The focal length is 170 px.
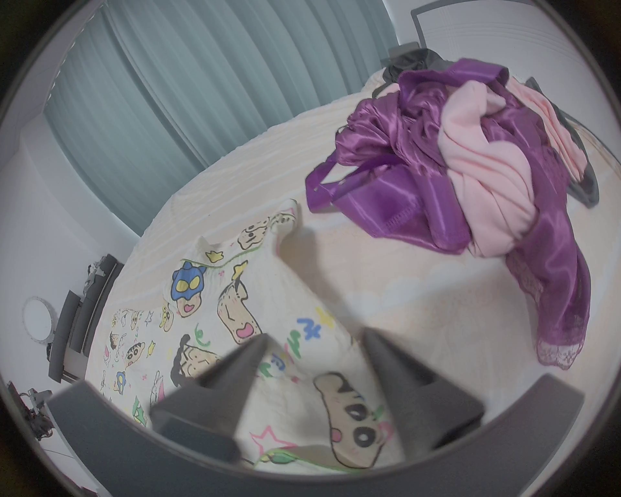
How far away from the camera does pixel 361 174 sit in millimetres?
135

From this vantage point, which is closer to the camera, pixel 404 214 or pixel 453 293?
pixel 453 293

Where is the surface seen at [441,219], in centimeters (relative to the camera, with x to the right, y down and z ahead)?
(7.6, -1.7, 8.0)

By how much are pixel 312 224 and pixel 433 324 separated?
0.395 ft

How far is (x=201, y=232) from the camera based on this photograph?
0.263 m

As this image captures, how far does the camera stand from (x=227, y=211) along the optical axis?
0.265m

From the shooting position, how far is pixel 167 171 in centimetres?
113.2

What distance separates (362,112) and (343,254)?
0.170 metres

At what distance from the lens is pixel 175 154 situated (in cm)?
104.6

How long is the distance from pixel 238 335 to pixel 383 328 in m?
0.093

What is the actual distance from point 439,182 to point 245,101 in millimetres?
1355

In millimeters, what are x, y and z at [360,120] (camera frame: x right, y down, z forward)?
(57, -144, 156)

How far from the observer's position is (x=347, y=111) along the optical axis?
0.405 m

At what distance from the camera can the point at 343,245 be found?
0.411ft

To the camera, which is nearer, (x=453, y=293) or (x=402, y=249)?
(x=453, y=293)

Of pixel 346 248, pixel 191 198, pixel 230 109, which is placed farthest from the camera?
pixel 230 109

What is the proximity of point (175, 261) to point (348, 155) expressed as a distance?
322 millimetres

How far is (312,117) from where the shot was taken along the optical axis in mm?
527

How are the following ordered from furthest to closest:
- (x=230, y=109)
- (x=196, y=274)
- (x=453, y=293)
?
(x=230, y=109), (x=196, y=274), (x=453, y=293)

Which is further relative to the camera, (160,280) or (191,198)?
(191,198)

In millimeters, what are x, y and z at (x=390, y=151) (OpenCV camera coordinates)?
(85, -102, 151)

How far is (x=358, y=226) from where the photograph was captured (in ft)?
0.428

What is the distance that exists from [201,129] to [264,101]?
0.528 meters
